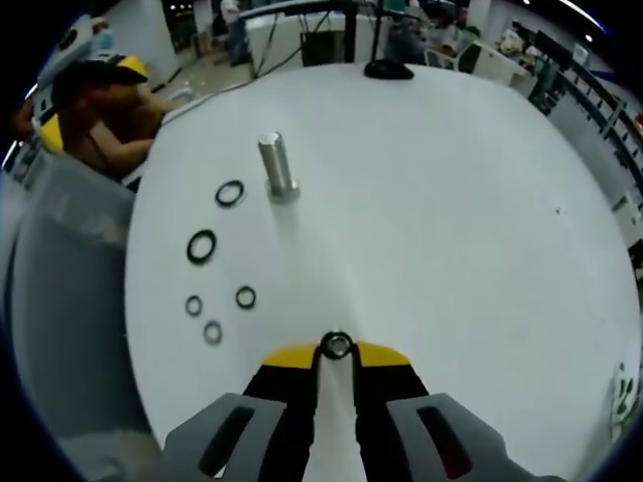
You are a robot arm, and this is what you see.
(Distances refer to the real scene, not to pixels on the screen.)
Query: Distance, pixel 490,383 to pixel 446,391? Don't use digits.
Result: five centimetres
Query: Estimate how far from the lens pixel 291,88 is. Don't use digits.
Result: thirty-two centimetres
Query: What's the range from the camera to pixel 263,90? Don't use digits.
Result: thirty-two centimetres
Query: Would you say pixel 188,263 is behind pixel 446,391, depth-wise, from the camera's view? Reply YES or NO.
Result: YES
